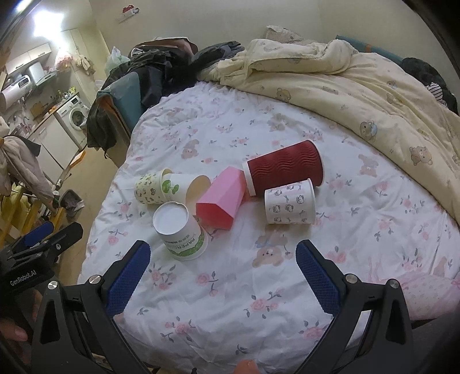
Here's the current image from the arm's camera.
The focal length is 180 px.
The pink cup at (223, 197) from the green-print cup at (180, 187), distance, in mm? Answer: 74 mm.
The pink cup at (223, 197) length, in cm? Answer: 11.2 cm.
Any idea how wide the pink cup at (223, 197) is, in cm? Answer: 5.6 cm.
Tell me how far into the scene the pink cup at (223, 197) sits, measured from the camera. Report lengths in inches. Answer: 10.1 in.
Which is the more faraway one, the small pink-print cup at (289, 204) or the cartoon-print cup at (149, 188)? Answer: The cartoon-print cup.
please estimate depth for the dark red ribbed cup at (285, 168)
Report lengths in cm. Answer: 26.2 cm.
